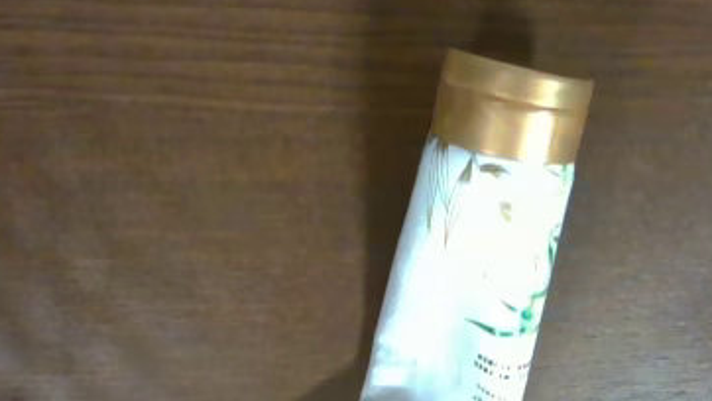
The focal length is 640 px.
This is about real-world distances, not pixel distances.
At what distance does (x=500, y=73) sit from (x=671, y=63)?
8.4cm

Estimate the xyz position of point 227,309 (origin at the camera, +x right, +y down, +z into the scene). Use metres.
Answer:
(-0.049, 0.042, 0.252)

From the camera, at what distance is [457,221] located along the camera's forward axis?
196 mm

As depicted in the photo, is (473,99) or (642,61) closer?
(473,99)

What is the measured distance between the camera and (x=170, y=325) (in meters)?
0.255

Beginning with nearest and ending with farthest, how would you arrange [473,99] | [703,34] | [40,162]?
[473,99], [703,34], [40,162]

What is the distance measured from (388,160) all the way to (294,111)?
3.8cm

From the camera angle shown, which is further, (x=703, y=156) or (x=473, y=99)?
(x=703, y=156)

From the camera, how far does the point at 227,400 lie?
10.27 inches

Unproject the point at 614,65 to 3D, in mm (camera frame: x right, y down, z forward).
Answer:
(92, -48, 221)

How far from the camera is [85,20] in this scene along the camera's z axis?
0.755ft

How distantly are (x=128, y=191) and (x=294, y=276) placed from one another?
0.067 meters

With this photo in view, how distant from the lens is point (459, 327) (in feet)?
0.685

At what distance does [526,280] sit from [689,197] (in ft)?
0.283

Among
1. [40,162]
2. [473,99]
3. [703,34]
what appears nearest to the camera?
[473,99]

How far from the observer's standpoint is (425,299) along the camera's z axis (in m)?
0.215

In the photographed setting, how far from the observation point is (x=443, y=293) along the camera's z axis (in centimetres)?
20.8

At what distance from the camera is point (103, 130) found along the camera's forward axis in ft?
0.782

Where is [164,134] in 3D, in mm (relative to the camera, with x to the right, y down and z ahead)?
(-67, -23, 237)

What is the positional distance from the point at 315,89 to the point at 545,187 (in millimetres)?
90

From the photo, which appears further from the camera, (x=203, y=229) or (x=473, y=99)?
(x=203, y=229)

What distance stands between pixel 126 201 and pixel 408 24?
120 millimetres

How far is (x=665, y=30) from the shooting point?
21.7 cm
